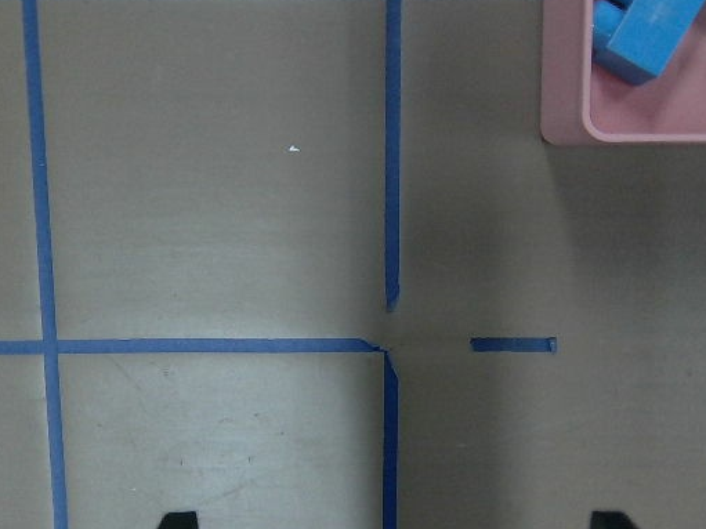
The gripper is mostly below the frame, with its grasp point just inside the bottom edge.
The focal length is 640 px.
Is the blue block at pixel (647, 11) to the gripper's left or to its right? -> Right
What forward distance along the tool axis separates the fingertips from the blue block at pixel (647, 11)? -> ~25.5 cm
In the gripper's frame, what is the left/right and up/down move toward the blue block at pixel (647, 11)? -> 16.7 cm right, 20.1 cm up
